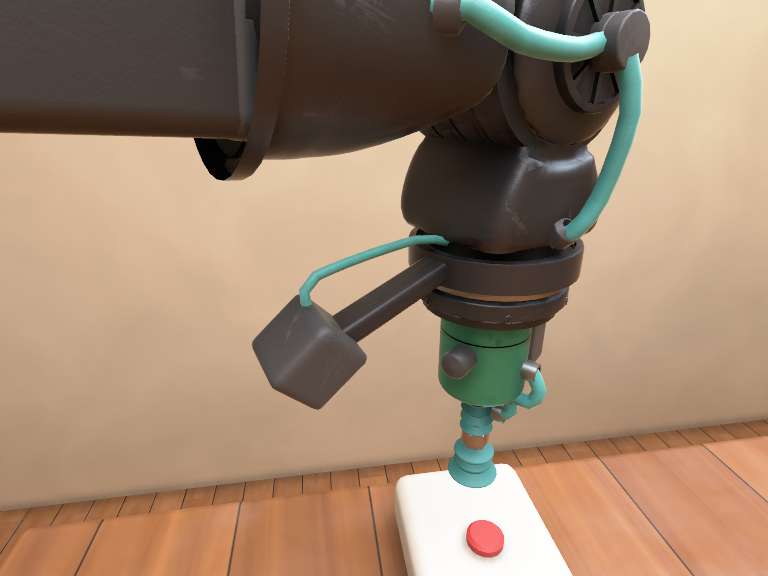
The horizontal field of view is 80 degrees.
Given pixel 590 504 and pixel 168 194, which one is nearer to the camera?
pixel 590 504

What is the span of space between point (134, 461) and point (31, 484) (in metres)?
0.27

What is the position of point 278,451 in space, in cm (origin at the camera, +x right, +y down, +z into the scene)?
(-29.6, 45.8, 127.5)

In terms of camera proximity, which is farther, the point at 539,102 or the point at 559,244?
the point at 559,244

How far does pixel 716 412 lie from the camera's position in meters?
1.48

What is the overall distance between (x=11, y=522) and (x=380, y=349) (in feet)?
3.47

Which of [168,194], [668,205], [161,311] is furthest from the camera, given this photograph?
[668,205]

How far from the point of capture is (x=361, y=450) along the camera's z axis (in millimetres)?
1318

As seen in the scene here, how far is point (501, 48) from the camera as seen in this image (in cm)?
11.5

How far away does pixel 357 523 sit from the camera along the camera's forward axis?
0.33 metres

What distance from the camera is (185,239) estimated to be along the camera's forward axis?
1014 millimetres

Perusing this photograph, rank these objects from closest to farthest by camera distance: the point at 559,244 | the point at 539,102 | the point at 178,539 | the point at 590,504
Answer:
1. the point at 539,102
2. the point at 559,244
3. the point at 178,539
4. the point at 590,504

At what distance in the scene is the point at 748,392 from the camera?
1.46 m

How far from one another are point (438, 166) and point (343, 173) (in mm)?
871

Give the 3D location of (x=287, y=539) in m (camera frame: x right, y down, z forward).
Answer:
(-0.068, 0.179, 0.323)

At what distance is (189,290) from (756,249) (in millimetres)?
1497

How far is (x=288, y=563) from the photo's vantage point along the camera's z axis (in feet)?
1.00

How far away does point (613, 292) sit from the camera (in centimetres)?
123.8

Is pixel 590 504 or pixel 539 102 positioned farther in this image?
pixel 590 504

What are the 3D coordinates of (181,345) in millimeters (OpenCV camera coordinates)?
(-494, 140, 1109)

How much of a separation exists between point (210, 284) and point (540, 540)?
94.6cm

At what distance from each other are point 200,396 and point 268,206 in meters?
0.53

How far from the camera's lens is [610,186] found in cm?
14.5
